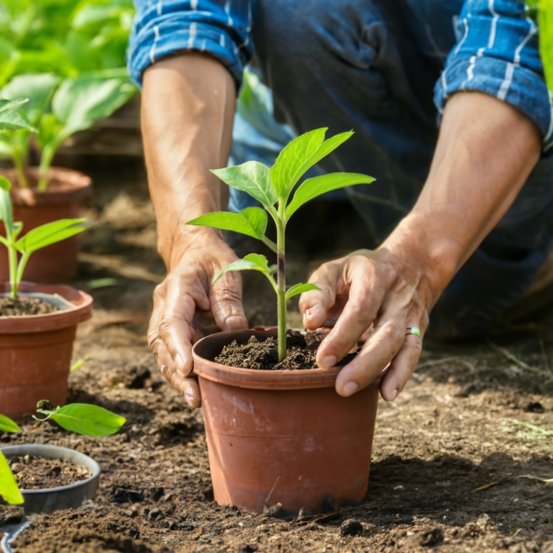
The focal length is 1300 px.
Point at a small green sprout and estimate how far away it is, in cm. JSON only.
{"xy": [279, 207], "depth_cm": 94.6}
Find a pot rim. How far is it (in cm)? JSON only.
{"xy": [256, 374], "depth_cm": 93.3}
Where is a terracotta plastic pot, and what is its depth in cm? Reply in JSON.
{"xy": [282, 433], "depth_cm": 95.2}
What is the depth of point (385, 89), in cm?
140.2
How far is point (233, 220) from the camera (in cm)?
94.0
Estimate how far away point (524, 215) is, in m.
1.403
